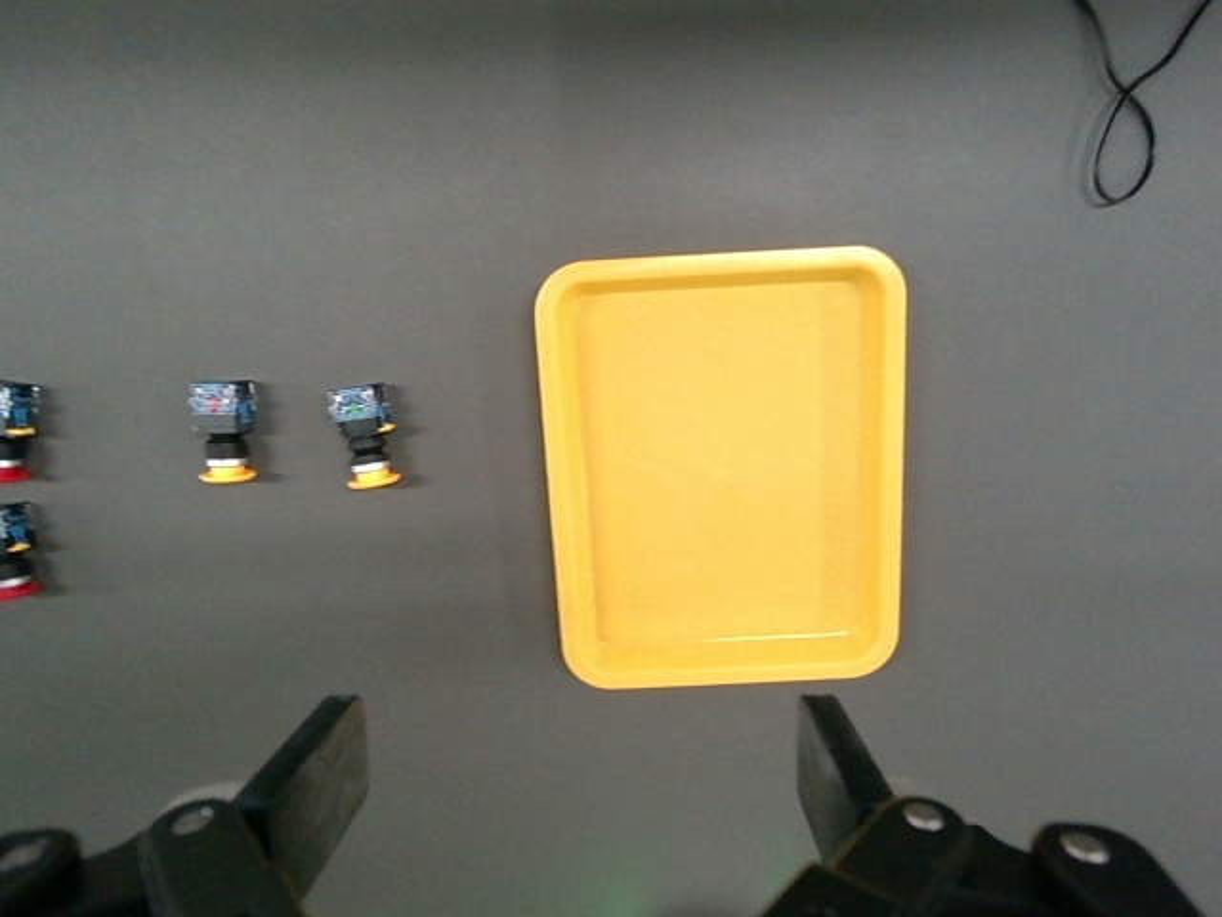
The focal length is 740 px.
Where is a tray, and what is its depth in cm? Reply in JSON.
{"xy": [726, 469], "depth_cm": 58.3}
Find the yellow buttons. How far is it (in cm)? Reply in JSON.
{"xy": [228, 428], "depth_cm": 56.5}
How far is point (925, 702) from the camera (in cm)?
62.4
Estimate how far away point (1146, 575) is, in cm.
59.4
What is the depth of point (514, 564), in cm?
60.7
